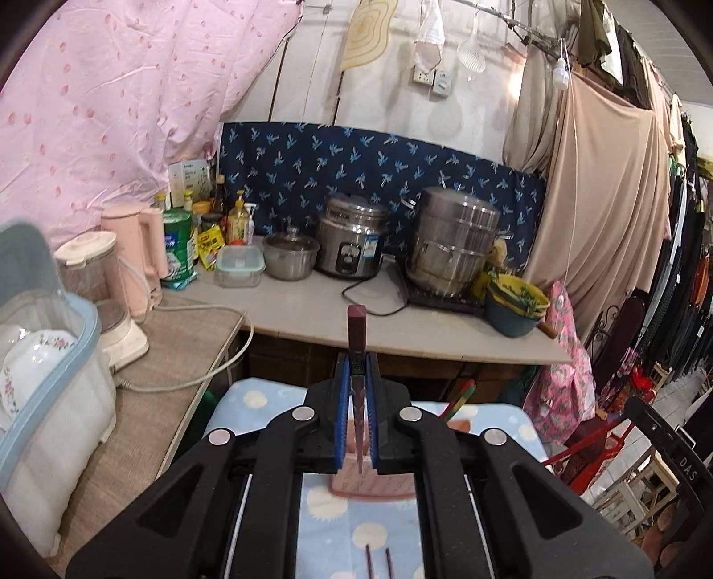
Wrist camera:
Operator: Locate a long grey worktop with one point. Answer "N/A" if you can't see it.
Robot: (312,307)
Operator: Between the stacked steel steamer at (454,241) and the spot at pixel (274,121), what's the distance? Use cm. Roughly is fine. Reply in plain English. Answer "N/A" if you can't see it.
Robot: The stacked steel steamer at (454,241) and the spot at pixel (274,121) sit about 82 cm from each other.
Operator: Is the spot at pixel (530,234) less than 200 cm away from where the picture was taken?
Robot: yes
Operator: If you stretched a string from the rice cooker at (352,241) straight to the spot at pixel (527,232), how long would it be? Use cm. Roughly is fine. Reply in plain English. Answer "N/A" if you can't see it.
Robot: Straight-line distance, the rice cooker at (352,241) to the spot at pixel (527,232): 79 cm.
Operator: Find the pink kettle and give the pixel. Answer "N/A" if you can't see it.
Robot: (142,241)
